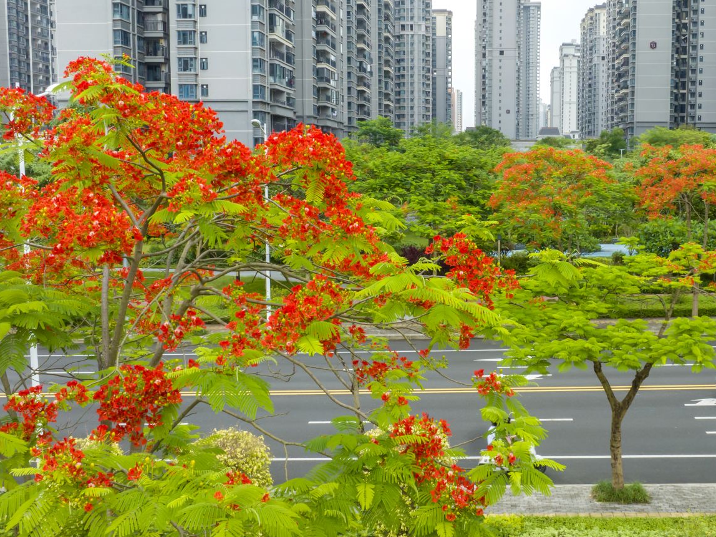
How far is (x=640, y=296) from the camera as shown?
2965 centimetres

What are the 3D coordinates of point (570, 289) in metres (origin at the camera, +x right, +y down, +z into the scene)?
(3.84, 0.37, 12.82)

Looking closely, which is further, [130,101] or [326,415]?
[326,415]

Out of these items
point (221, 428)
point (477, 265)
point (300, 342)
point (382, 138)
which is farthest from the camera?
point (382, 138)

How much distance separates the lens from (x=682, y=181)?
2558 cm

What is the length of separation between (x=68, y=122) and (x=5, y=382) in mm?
2354

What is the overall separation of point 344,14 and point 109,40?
1175 inches

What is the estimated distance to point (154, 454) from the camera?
28.1 feet

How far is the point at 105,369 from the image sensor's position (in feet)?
21.0

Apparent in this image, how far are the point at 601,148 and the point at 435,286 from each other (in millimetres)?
64978

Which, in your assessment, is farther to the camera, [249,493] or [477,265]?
[477,265]

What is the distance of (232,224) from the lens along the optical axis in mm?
7042

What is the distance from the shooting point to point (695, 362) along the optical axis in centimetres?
1160

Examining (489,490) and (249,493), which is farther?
(489,490)

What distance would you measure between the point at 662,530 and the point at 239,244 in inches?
298

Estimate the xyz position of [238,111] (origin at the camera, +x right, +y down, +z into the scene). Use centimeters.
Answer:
(-791, -1059, 5009)

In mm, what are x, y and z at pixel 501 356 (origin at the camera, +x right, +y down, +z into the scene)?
(4850, 2973, 24367)

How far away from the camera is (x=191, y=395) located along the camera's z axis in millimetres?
20879

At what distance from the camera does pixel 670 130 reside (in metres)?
73.7

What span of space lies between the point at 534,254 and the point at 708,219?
23.8m

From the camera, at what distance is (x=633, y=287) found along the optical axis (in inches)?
477

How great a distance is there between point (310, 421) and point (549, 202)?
12.7 meters

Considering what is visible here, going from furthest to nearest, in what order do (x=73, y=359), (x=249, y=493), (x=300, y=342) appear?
(x=73, y=359)
(x=300, y=342)
(x=249, y=493)
